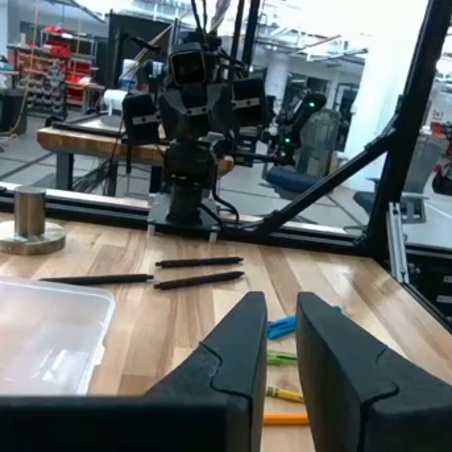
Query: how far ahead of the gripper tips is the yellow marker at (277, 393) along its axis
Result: 21.9 cm
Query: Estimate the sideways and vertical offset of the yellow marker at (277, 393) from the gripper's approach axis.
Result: right 1.7 cm; down 20.6 cm
